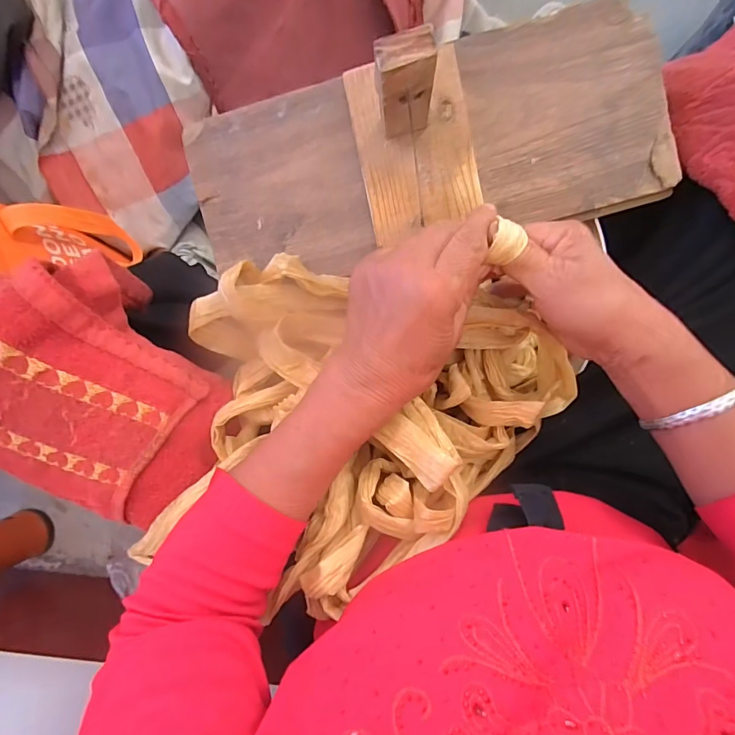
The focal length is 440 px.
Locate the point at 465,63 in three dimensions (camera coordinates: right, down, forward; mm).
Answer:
(79, -238, 367)

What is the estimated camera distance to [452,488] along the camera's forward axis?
0.290 metres

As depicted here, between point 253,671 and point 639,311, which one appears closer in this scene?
point 253,671

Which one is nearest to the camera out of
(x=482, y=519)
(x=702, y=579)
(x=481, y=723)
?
(x=481, y=723)

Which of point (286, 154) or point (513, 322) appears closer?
point (513, 322)

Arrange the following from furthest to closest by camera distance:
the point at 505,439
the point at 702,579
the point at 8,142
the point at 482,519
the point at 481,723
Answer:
the point at 8,142 → the point at 505,439 → the point at 482,519 → the point at 702,579 → the point at 481,723

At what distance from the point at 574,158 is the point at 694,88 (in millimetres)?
125

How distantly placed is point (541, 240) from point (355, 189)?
0.548 feet

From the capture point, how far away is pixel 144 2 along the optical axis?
545 mm

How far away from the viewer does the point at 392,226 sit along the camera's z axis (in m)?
0.360

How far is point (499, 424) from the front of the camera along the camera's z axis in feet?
1.053

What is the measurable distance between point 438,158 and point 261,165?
0.150 meters

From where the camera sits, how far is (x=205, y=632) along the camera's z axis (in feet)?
0.737

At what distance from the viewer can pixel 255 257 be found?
1.302 ft

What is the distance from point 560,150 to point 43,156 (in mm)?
590

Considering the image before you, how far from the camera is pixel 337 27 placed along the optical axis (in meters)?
0.620

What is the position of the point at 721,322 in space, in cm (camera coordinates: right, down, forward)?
(28.8, -3.5, 34.9)

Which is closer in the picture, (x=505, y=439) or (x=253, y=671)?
(x=253, y=671)

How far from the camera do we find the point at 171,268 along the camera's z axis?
56.2 cm

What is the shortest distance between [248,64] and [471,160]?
1.342ft

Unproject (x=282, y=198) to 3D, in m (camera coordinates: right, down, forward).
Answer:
(-0.072, -0.142, 0.391)

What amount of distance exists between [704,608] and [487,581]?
10.7 cm

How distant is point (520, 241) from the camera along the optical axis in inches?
10.68
